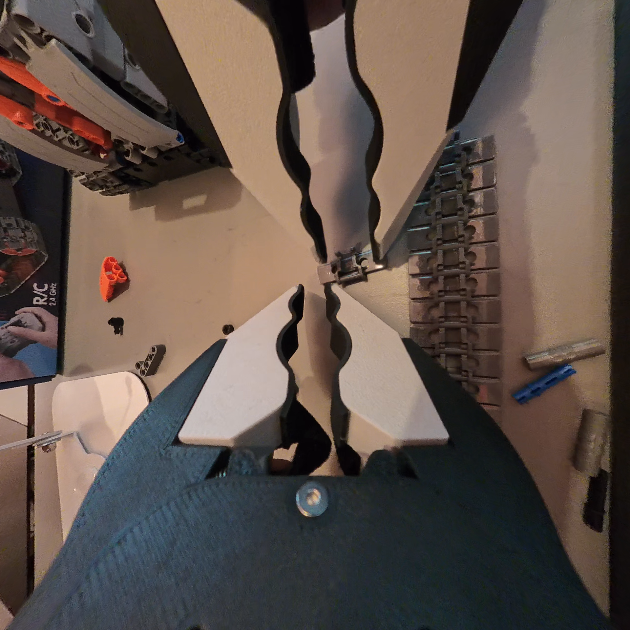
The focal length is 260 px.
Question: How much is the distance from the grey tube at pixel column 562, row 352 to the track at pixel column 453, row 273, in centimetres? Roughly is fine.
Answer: 5 centimetres

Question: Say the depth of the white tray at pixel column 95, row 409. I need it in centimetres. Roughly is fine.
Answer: 25 centimetres

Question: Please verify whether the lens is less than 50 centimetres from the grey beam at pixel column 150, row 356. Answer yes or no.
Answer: yes

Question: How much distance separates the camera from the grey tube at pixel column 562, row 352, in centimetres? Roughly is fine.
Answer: 11 centimetres

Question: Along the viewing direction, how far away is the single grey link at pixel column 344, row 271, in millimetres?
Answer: 150 millimetres

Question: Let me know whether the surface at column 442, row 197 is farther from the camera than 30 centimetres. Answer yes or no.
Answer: no

